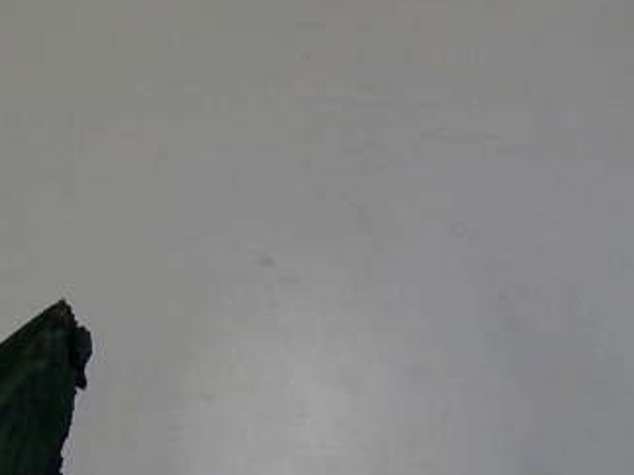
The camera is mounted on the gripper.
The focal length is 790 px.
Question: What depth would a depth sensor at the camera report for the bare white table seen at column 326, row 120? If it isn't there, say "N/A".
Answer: 36.7 centimetres

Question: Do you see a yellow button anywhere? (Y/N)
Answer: N

